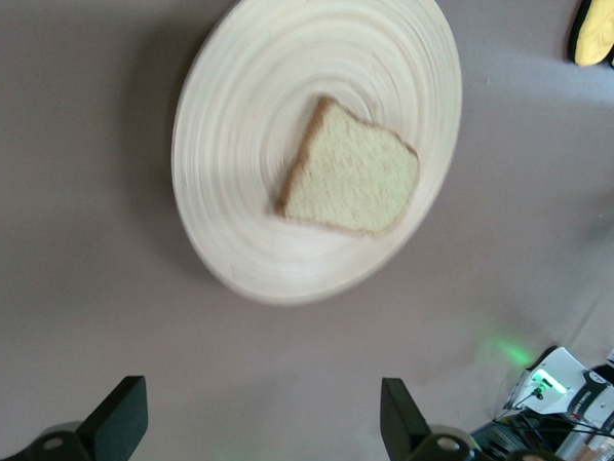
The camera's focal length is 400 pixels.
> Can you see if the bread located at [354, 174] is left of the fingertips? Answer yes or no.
No
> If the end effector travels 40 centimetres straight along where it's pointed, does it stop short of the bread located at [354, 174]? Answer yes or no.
No
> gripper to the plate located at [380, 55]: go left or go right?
right
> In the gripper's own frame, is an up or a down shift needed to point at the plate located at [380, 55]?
Up
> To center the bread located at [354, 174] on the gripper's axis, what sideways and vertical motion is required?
Right: 7.5 centimetres, up: 11.7 centimetres
